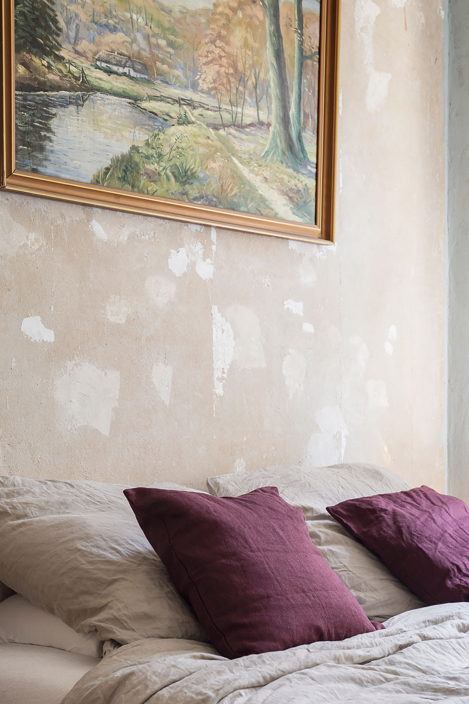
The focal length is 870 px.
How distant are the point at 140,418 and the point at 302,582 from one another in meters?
0.83

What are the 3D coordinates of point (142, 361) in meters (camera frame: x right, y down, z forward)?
(-0.27, 0.03, 2.57)

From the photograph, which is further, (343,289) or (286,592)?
(343,289)

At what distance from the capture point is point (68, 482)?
2.23 meters

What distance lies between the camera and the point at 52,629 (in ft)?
6.33

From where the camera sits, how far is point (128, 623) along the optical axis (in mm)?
1779

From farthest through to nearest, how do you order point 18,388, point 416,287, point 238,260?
point 416,287
point 238,260
point 18,388

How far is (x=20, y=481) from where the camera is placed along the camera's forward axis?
2.15m

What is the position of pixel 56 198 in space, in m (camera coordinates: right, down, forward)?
(-0.48, -0.41, 2.37)

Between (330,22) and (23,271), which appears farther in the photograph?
(330,22)

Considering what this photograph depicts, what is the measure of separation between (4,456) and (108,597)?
57 centimetres

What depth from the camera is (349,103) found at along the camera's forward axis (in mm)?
3353

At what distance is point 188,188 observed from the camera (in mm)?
2727

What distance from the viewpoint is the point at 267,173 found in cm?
299

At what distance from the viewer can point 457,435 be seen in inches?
146

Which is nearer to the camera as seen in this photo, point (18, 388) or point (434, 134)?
point (18, 388)

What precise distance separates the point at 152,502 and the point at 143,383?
0.68m

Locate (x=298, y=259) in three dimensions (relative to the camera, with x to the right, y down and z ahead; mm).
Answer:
(224, -325, 3105)

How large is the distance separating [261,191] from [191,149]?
32 centimetres

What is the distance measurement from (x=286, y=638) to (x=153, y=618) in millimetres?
282

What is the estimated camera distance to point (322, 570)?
2.00 m

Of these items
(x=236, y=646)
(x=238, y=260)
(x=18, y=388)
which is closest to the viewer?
(x=236, y=646)

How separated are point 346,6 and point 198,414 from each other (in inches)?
66.7
